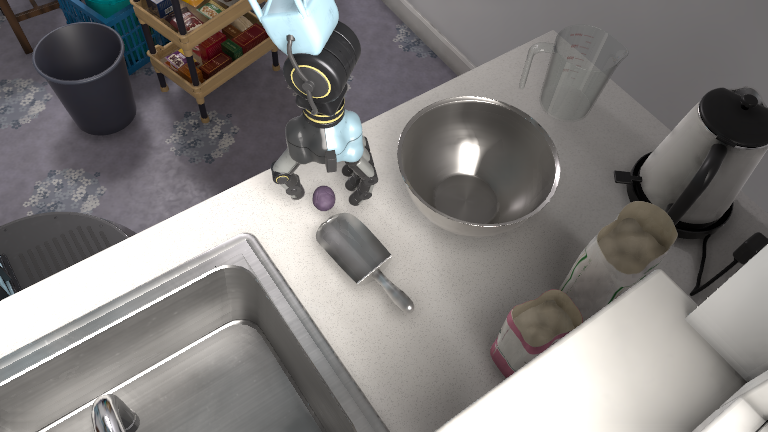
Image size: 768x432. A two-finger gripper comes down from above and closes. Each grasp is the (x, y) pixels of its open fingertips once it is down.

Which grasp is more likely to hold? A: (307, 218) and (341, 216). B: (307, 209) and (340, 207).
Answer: B

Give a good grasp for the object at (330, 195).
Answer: [[307, 202], [341, 201]]

